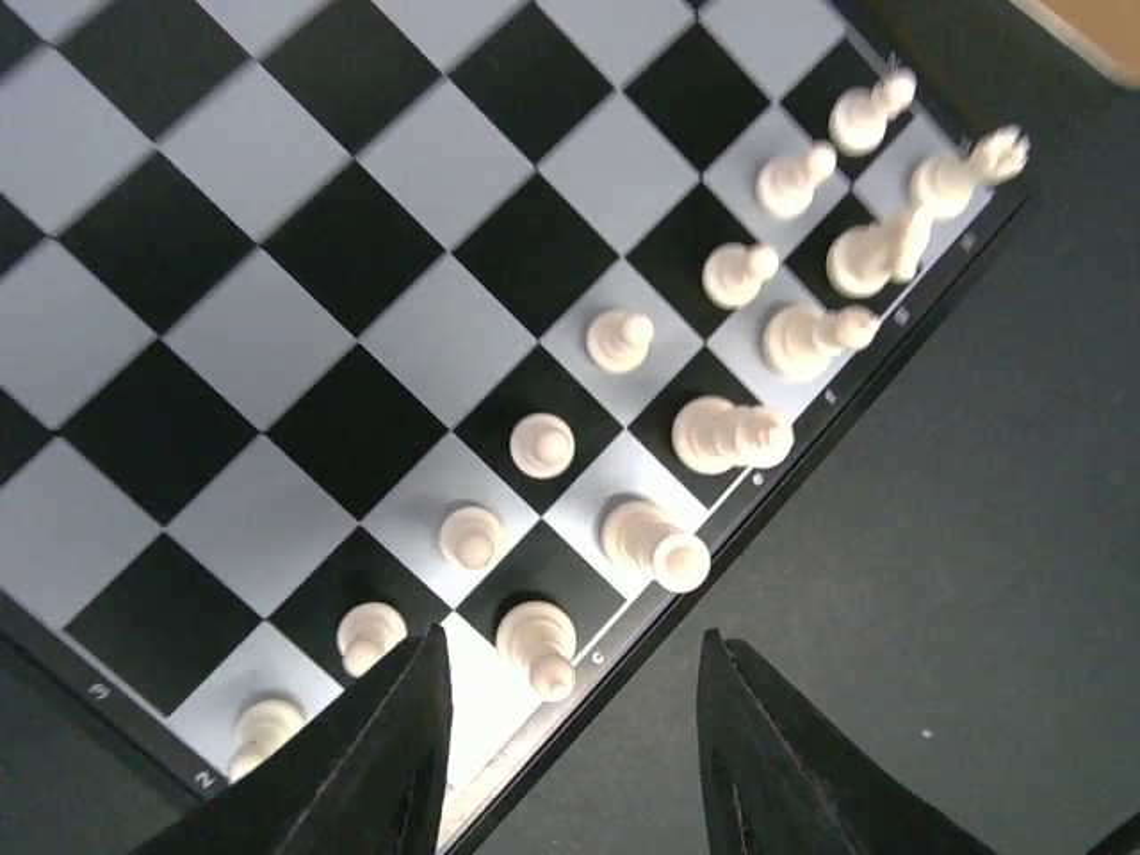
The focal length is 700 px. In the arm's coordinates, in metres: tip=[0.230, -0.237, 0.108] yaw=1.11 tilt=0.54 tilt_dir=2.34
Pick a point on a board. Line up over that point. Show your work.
Board: at (317, 241)
Spot straight below the gripper: (513, 582)
Gap right in the image ~ -0.049 m
Gap up in the image ~ 0.083 m
Image right, in the arm's axes = (cos(yaw), sin(yaw)) = (cos(1.11), sin(1.11)) = (0.445, 0.896)
Image up, in the arm's axes = (-sin(yaw), cos(yaw)) = (-0.896, 0.445)
Move = gap right * image right + gap up * image up = -0.049 * (0.445, 0.896) + 0.083 * (-0.896, 0.445) = (-0.096, -0.007) m
Goal = tip + move = (0.230, -0.237) + (-0.096, -0.007) = (0.134, -0.244) m
Distance to move = sqrt((-0.096)**2 + (-0.007)**2) = 0.096 m
Lined up already (within 0.02 m)? 0.096 >= 0.02, so no
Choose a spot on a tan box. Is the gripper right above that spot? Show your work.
Tan box: at (1107, 31)
Spot straight below the gripper: (513, 582)
Gap right in the image ~ 0.187 m
Gap up in the image ~ 0.169 m
Image right, in the arm's axes = (cos(yaw), sin(yaw)) = (cos(1.11), sin(1.11)) = (0.445, 0.896)
Image up, in the arm's axes = (-sin(yaw), cos(yaw)) = (-0.896, 0.445)
Move = gap right * image right + gap up * image up = 0.187 * (0.445, 0.896) + 0.169 * (-0.896, 0.445) = (-0.068, 0.243) m
Goal = tip + move = (0.230, -0.237) + (-0.068, 0.243) = (0.162, 0.006) m
Distance to move = sqrt((-0.068)**2 + 0.243**2) = 0.252 m
Lined up (within 0.02 m)? 0.252 >= 0.02, so no
